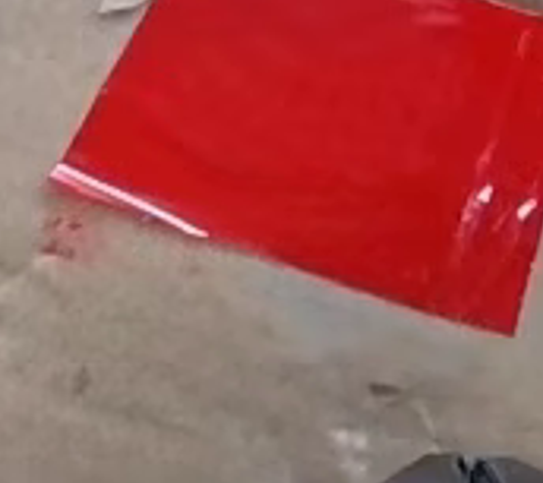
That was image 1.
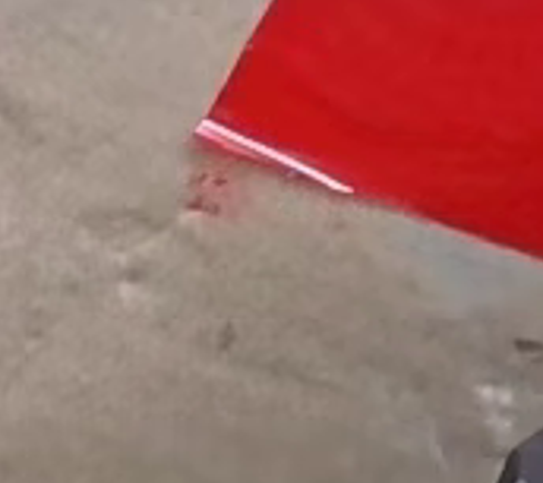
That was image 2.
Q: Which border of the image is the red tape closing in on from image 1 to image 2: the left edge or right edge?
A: right edge
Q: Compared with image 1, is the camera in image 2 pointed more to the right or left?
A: left
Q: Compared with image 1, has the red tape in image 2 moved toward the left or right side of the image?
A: right
